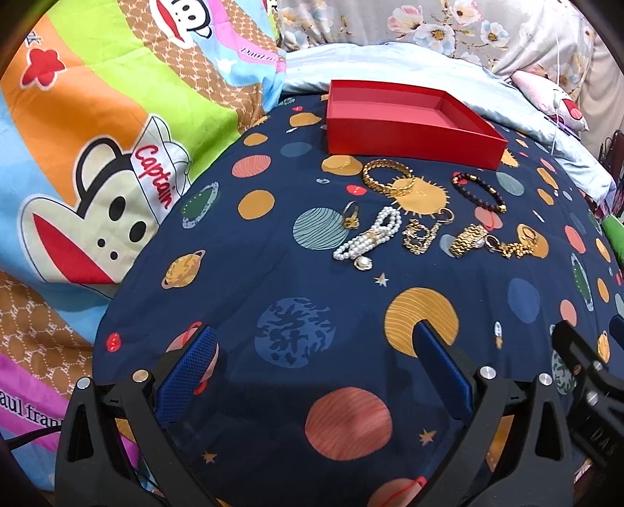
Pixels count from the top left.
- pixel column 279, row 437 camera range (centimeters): 10.7
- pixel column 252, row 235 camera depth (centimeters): 20.2
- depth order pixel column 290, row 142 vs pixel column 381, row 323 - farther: pixel column 290, row 142
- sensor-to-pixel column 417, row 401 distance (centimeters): 11.3
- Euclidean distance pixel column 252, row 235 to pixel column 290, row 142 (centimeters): 17.3
